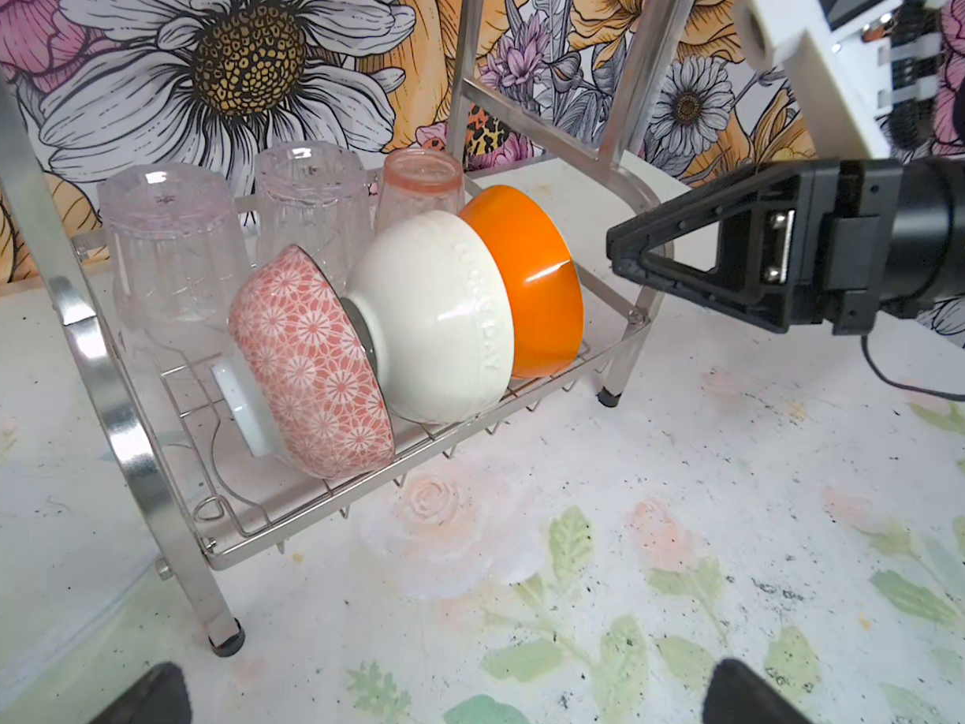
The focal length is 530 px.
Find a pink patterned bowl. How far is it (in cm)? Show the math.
Pixel: (292, 333)
Edge pixels: (262, 267), (360, 471)
Apparent size = sqrt((360 - 262)^2 + (471 - 267)^2) = 226 px
Physical size ≈ 9.8 cm
Distance = focal length * physical size / apparent size = 530 * 9.8 / 226 = 23.0 cm
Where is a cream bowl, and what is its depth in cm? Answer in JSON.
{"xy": [430, 300], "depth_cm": 25.7}
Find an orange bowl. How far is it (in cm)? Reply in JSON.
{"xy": [524, 240], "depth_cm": 28.9}
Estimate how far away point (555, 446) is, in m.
0.388
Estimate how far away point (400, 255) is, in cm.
26.5
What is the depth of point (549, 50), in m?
0.663
